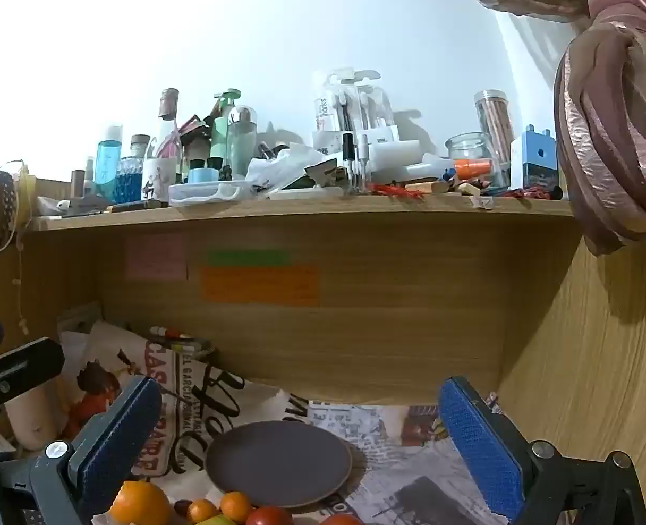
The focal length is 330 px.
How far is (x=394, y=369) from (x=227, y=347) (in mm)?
290

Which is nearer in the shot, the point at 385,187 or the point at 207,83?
the point at 385,187

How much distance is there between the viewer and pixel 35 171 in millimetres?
613

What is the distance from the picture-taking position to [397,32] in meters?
0.485

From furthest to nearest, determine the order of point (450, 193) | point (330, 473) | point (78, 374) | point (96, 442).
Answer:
point (78, 374) > point (330, 473) > point (450, 193) > point (96, 442)

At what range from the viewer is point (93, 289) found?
556 millimetres

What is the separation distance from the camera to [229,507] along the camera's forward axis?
24.9 cm

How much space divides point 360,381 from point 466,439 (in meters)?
0.457

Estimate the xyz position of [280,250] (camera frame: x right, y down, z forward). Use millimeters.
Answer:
(-67, -19, 522)

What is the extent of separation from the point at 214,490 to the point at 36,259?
463 millimetres

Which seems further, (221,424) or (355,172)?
(221,424)

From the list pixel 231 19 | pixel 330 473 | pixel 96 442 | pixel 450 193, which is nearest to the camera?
pixel 96 442

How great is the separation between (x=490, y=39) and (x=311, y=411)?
763mm

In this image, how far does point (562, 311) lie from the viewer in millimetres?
304

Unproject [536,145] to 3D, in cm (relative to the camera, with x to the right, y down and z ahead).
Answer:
(25.1, -14.1, 30.8)

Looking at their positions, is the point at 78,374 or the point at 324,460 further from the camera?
the point at 78,374

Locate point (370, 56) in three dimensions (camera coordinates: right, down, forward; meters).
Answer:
(0.090, -0.368, 0.496)

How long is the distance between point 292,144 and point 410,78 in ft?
0.977

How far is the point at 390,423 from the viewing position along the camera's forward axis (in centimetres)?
48.9

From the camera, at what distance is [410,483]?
1.100ft

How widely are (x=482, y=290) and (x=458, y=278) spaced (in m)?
0.047

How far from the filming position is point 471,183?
0.294m

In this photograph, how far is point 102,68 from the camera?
568mm
